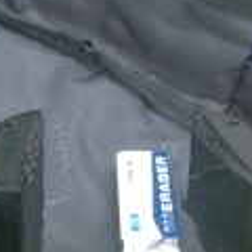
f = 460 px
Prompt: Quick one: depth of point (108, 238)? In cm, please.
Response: 14.6

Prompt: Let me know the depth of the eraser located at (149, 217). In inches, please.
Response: 5.5

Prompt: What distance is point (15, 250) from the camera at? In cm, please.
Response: 7.3

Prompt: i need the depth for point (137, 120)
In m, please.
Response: 0.174

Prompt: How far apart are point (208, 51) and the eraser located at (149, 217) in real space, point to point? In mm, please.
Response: 68

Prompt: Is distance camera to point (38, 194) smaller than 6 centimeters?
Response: Nope.

